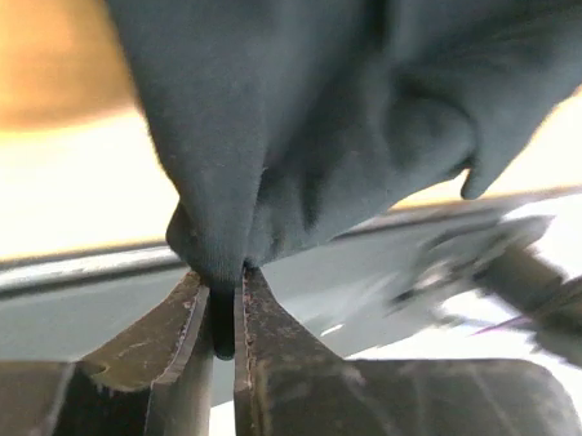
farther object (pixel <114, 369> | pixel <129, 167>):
Pixel <129, 167>.
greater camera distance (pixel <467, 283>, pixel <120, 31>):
Pixel <467, 283>.
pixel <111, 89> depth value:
18 centimeters.
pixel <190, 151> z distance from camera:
14 centimeters.
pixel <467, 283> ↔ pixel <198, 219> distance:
38 centimeters.
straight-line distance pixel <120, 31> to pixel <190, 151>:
5 centimeters.
